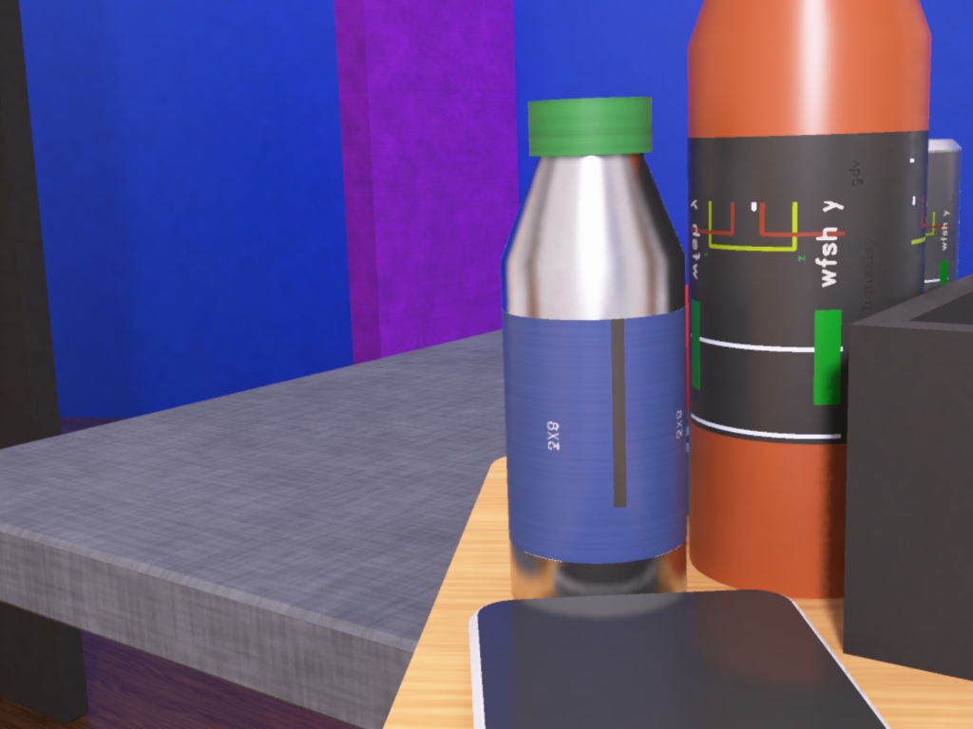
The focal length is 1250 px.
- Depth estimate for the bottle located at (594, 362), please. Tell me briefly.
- Roughly 29.1 centimetres.
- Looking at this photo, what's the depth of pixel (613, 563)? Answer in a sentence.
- That's 30.0 centimetres.
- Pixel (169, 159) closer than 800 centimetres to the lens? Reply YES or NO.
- YES
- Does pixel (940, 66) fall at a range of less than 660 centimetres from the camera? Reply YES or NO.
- YES
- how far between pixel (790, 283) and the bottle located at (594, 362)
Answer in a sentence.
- I'd say 5.2 centimetres.
